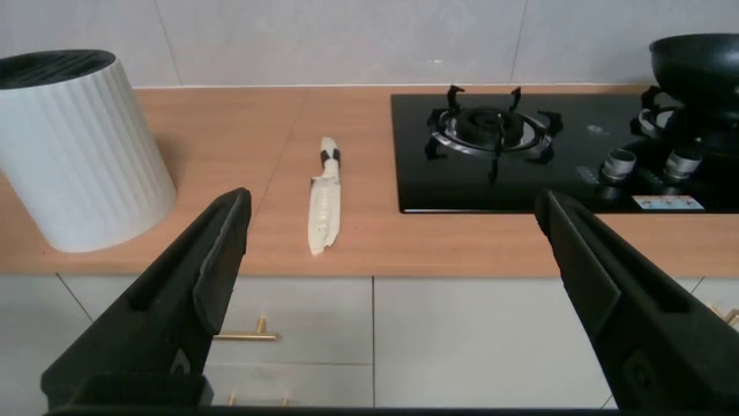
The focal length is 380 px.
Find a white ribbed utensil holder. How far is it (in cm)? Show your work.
Position in the image: (83, 168)
Endpoints: (33, 53), (116, 244)
Size in pixels = √((116 − 33)² + (244 − 53)²) = 208 px
Actual size ≈ 24.0 cm
Distance = focal length × actual size ÷ size in pixels = 380 × 24.0 ÷ 208 = 43.8 cm
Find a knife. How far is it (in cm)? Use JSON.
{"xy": [325, 214], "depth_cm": 50.6}
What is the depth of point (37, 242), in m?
0.482
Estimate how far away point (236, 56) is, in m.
0.818
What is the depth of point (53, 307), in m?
0.489
